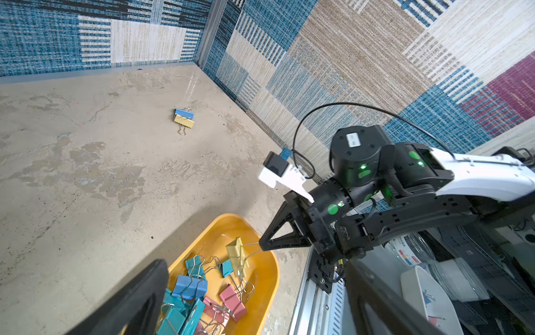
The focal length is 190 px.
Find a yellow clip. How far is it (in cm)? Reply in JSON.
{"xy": [235, 247], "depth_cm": 34.5}
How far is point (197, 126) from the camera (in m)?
0.557
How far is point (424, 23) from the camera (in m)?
0.456
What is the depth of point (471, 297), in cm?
61.5
